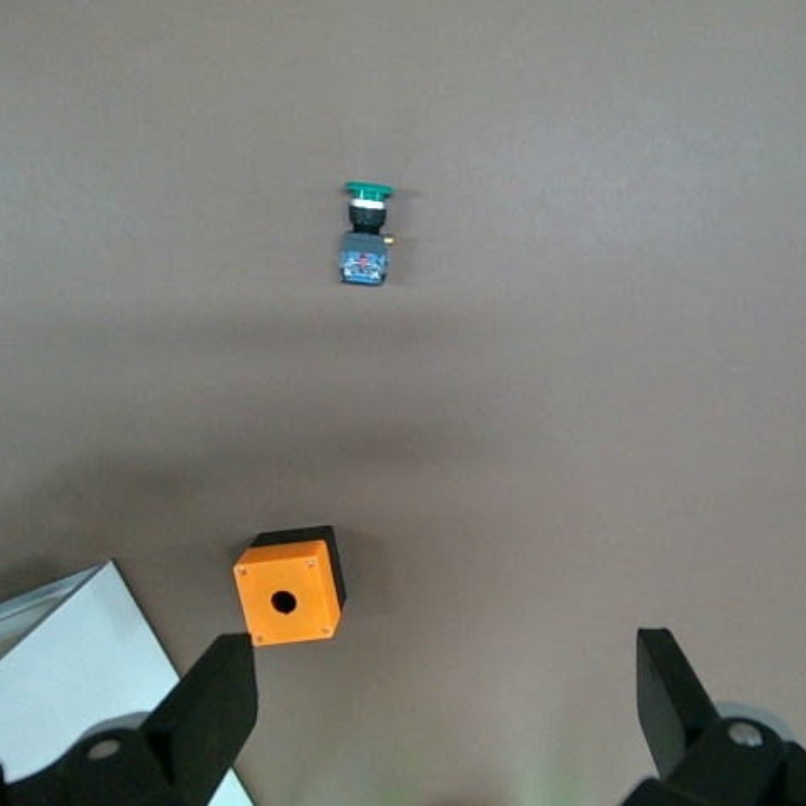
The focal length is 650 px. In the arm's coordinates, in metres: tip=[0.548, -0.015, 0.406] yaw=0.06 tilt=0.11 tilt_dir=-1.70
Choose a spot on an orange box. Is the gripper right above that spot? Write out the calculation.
Orange box: at (289, 578)
Spot straight below the gripper: (481, 368)
Gap right in the picture ≈ -0.162 m
Gap up in the picture ≈ -0.168 m
Picture right, in the arm's axes = (cos(yaw), sin(yaw)) = (cos(0.06), sin(0.06)) = (0.998, 0.060)
Picture up, in the arm's axes = (-sin(yaw), cos(yaw)) = (-0.060, 0.998)
Move = gap right × picture right + gap up × picture up = -0.162 × (0.998, 0.060) + (-0.168) × (-0.060, 0.998) = (-0.152, -0.177) m
New position = tip + move = (0.548, -0.015) + (-0.152, -0.177) = (0.396, -0.192) m
Distance to move = √((-0.152)² + (-0.177)²) = 0.233 m
Lined up (within 0.02 m)? 0.233 ≥ 0.02, so no
